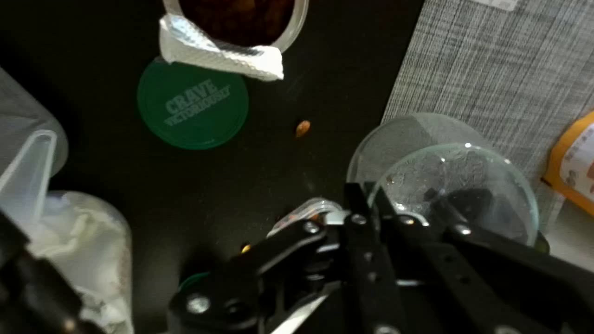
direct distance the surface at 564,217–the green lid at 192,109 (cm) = 55
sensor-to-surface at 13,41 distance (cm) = 23
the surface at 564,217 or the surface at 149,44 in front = surface at 149,44
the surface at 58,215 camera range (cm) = 25
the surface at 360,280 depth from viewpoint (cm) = 9
